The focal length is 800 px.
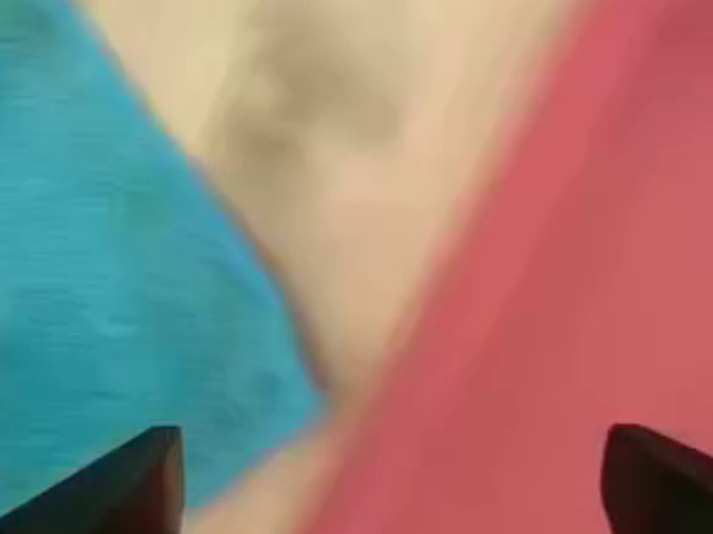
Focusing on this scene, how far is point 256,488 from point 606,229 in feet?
0.34

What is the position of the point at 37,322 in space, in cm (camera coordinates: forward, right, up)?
(20.7, -8.5, -1.5)

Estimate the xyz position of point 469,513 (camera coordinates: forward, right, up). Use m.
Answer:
(0.187, 0.027, -0.059)

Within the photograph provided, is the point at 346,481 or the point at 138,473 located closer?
the point at 138,473

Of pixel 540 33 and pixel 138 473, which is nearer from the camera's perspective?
pixel 138 473

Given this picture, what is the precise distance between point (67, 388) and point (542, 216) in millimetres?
129

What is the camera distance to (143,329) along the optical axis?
0.20m

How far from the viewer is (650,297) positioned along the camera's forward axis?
0.18m

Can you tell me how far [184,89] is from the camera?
0.679 ft

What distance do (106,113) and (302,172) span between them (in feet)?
0.18

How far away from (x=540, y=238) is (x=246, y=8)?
0.09 meters

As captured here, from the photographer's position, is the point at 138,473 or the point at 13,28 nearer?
the point at 138,473

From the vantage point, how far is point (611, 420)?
18.4 cm

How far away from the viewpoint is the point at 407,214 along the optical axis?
7.67 inches

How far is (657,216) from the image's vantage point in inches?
7.33

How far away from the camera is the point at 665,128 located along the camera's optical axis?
187 mm

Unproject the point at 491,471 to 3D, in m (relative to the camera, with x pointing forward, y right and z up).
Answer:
(0.187, 0.032, -0.049)

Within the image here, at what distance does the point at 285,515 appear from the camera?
193mm

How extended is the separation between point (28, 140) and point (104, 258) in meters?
0.04

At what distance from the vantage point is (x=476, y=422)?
18.8 centimetres
